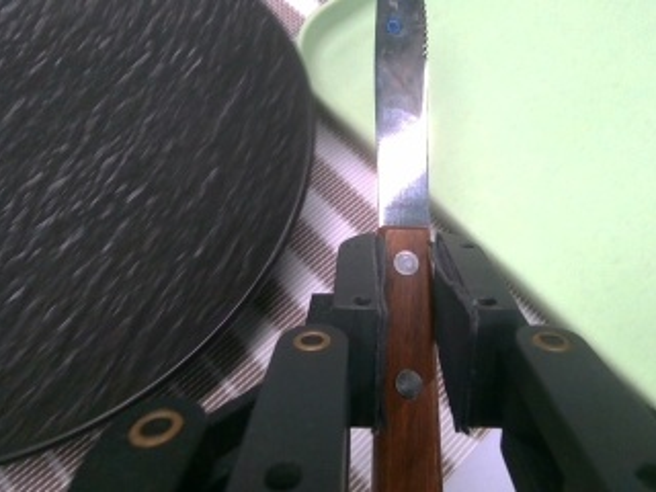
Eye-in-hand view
Q1. what is distance of the point at (13, 54) to the camera
A1. ~185 millimetres

Q2. If I'm looking through this camera, how far away is the point at (68, 343)?
A2. ~139 millimetres

Q3. How far away does the knife at (402, 257) sit from the point where this was shot?
A3. ~95 millimetres

Q4. What's the camera's distance to the point at (89, 111)?
A4. ~178 millimetres

Q5. Which of the point at (638, 44) and the point at (13, 359) is at the greater distance from the camera?
A5. the point at (638, 44)

